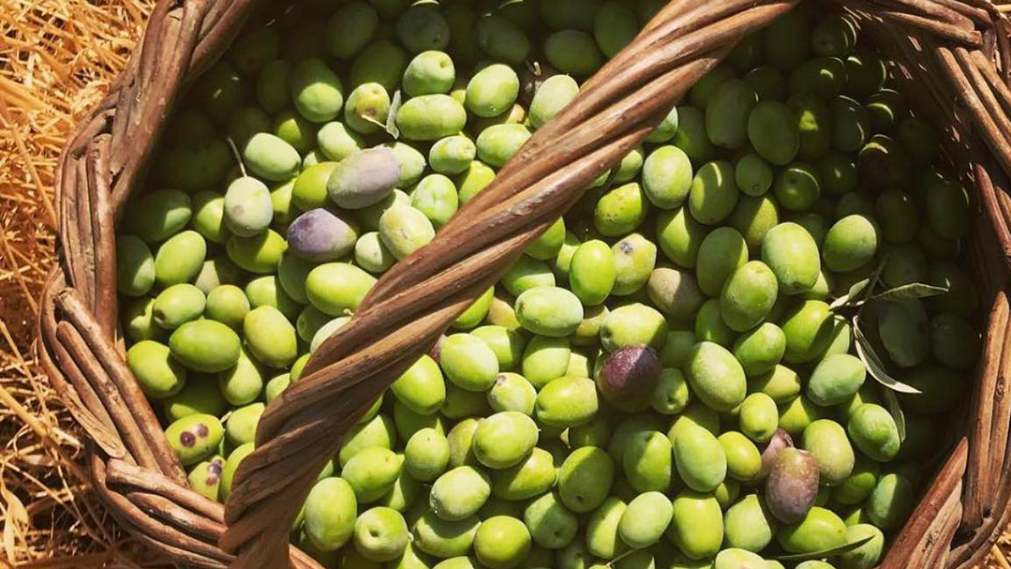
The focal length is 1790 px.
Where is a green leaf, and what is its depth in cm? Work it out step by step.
Position in the image: (825, 552)
Opposite edges: (777, 561), (873, 535)
Size in the image = sqrt((873 - 777)**2 + (561 - 535)**2) = 99 px
True size ~ 3.3 cm
Depth = focal length * true size / size in the image = 1790 * 3.3 / 99 = 59.7 cm
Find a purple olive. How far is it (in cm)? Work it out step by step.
Position in the image: (792, 486)
Opposite edges: (783, 522), (799, 449)
Size in the image = sqrt((799 - 783)**2 + (522 - 449)**2) = 75 px
True size ~ 2.5 cm
Depth = focal length * true size / size in the image = 1790 * 2.5 / 75 = 59.7 cm
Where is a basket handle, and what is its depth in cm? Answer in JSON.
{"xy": [512, 229], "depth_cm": 49.7}
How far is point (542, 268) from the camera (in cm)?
62.7
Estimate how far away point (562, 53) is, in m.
0.640
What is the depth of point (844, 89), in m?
0.656
